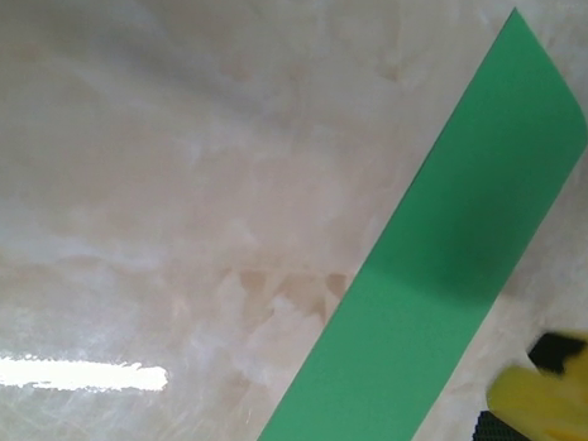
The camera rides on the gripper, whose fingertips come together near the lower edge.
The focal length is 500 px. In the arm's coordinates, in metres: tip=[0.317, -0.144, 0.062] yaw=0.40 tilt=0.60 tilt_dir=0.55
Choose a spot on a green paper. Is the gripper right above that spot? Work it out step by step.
Green paper: pixel (447, 253)
Going straight down, the gripper lands at: (124, 324)
Offset right in the picture ≈ 0.138 m
Offset up in the picture ≈ -0.008 m, after correcting for the viewing angle (in raw pixels, the point is above the landing spot)
Picture right, in the arm's axes = (cos(yaw), sin(yaw)) = (cos(0.40), sin(0.40)) = (0.921, 0.389)
Picture up, in the arm's axes = (-sin(yaw), cos(yaw)) = (-0.389, 0.921)
Move = offset right * picture right + offset up * picture up = 0.138 * (0.921, 0.389) + (-0.008) * (-0.389, 0.921) = (0.130, 0.046) m
Target = tip + move = (0.317, -0.144) + (0.130, 0.046) = (0.447, -0.098) m
Length of the move = sqrt(0.130^2 + 0.046^2) = 0.138 m
Lined up (within 0.02 m)? 0.138 >= 0.02, so no
